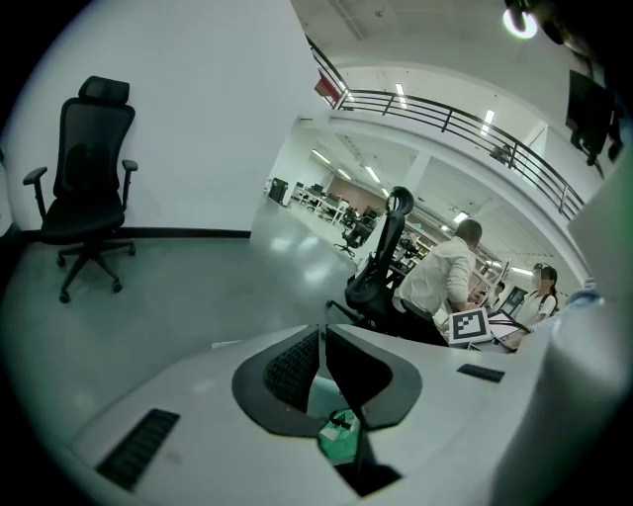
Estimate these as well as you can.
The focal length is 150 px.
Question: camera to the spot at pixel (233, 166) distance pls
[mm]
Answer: roughly 1227 millimeters

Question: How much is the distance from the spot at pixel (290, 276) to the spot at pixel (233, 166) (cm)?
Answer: roughly 128.5 centimeters

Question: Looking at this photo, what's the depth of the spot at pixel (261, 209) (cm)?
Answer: roughly 336.6 centimeters

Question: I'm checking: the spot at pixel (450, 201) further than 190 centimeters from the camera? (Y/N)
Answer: Y

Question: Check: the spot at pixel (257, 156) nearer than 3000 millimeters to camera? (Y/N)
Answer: Y

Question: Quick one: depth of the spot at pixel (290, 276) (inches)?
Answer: roughly 64.3 inches

